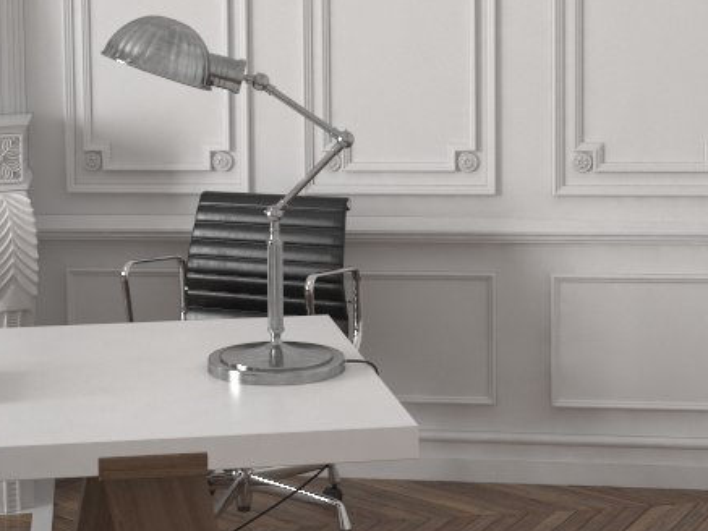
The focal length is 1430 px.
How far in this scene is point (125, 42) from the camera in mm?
2644

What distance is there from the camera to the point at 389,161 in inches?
173

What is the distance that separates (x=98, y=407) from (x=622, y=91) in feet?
7.45

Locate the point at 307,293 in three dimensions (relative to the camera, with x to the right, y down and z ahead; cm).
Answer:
(-12, 7, 373)

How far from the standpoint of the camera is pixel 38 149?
4.49 metres

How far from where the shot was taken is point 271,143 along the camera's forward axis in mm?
4417

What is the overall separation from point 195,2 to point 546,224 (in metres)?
1.27

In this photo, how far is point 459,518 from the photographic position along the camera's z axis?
4.21m

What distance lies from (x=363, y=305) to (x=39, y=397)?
194 cm

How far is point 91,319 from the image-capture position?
4.56 metres

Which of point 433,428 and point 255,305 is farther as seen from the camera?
point 433,428

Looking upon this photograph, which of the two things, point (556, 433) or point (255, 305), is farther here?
point (556, 433)

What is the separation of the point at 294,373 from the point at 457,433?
186cm

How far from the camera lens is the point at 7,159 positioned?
4.09 meters

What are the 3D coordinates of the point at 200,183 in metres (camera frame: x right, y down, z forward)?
(-0.48, -0.26, 4.46)

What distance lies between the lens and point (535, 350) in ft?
14.6

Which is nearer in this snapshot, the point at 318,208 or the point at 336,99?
the point at 318,208

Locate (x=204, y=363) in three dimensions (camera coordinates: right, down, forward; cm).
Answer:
(-30, 19, 289)

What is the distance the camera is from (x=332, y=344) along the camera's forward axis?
3056 mm

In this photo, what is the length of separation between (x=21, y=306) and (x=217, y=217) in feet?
2.02

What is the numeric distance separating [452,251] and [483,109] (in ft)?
1.47
